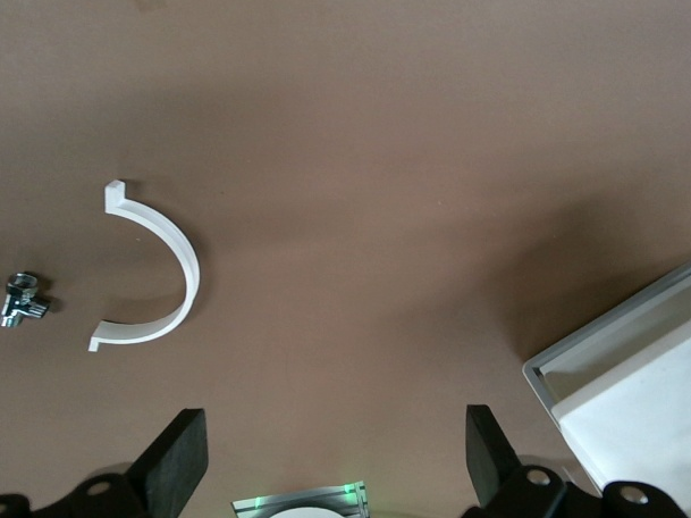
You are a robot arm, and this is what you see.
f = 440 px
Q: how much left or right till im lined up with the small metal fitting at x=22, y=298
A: 33.5 cm to the left.
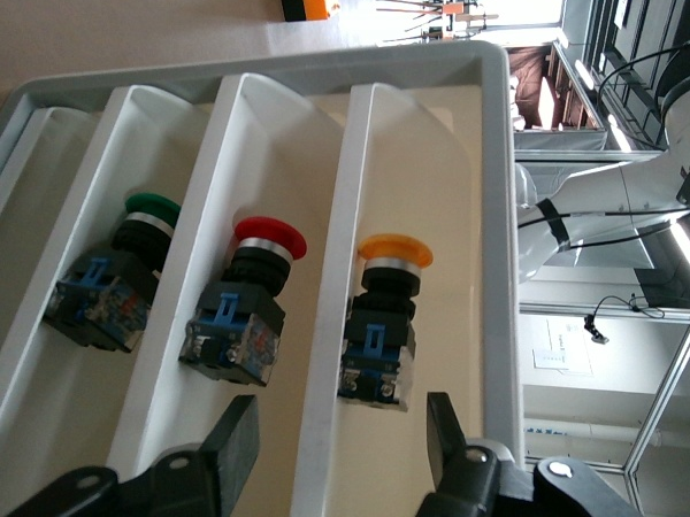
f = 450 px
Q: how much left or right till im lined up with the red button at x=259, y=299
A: 4.0 cm to the left.
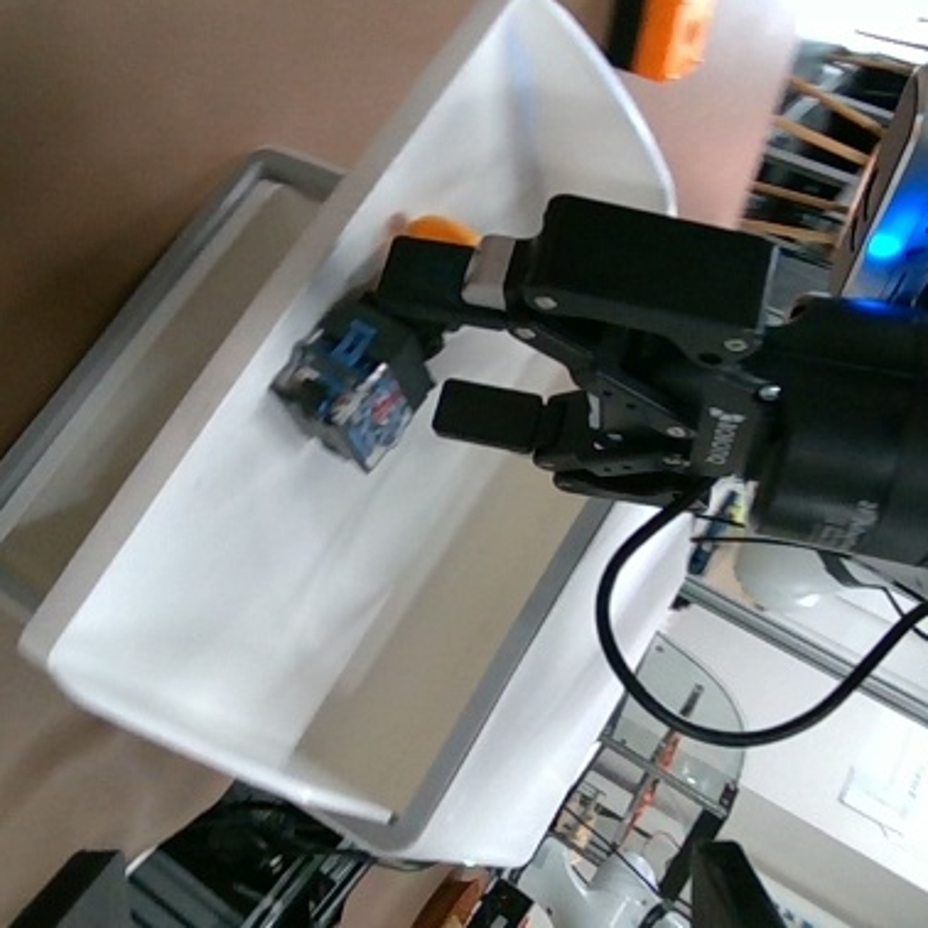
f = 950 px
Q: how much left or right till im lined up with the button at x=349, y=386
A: 3.0 cm to the left.
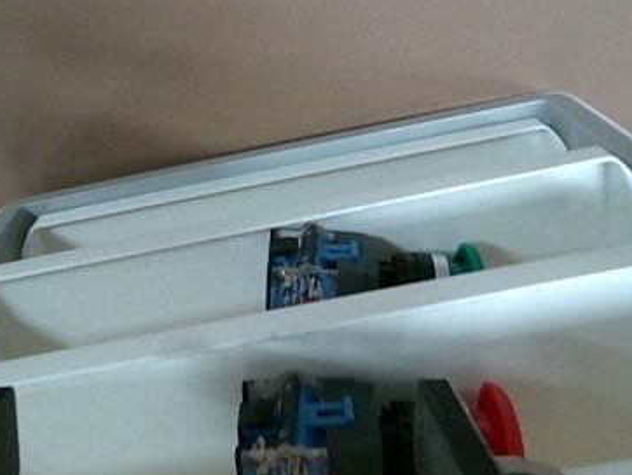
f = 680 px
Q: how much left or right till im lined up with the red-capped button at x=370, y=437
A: 3.9 cm to the right.
